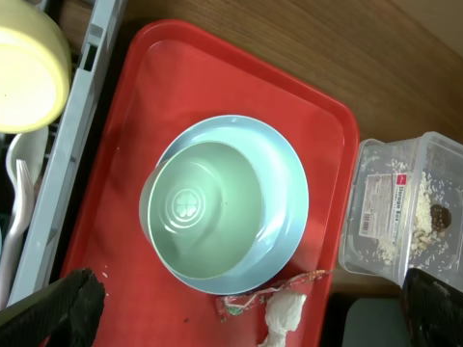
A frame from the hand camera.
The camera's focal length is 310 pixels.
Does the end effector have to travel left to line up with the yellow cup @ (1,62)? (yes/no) Yes.
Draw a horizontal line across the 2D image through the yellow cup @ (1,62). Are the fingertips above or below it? Below.
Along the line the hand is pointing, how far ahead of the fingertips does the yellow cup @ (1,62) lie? 94 mm.
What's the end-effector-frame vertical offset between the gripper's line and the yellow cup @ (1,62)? Up 54 mm.
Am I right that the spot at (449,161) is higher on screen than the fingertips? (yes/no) Yes.
